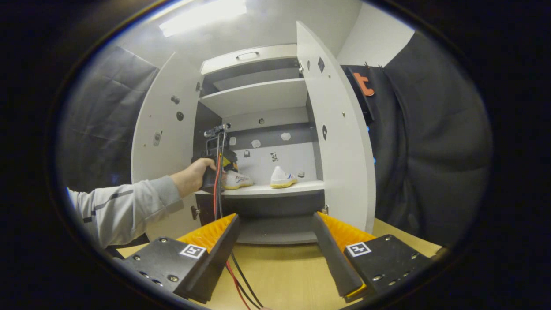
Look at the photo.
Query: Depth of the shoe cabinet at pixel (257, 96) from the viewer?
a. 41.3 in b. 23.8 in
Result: b
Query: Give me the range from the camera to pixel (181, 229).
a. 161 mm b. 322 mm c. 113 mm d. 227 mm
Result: b
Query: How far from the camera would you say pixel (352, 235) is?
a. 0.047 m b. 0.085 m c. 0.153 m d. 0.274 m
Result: b
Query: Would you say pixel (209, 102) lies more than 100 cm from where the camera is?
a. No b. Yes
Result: a
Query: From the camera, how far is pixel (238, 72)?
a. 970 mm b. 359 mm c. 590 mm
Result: c
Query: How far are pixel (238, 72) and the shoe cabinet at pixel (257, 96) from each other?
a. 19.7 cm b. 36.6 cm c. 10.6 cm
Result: a
